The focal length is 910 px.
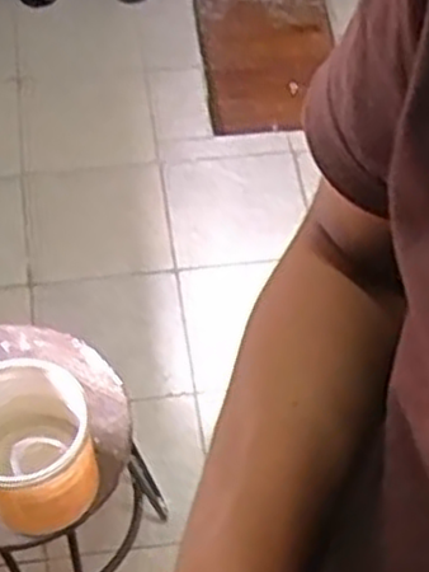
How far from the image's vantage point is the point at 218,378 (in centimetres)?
178.6

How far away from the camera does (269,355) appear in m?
0.411

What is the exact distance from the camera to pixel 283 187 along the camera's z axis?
6.800 feet

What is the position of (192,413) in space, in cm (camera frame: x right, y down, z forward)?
(-4.2, 24.3, 171.3)

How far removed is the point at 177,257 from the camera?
197.1 centimetres

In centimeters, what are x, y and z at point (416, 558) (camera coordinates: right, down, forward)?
(7.5, 10.0, 32.3)

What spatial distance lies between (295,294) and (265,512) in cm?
12.2

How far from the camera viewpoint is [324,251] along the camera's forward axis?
1.401 ft

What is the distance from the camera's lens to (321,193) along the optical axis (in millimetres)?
447

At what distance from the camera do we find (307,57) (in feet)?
8.146

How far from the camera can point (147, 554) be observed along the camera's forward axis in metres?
1.500

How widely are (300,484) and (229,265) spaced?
1559 millimetres

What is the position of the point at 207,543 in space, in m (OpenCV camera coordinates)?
(-0.003, 0.098, 0.338)

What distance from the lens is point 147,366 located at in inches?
68.62
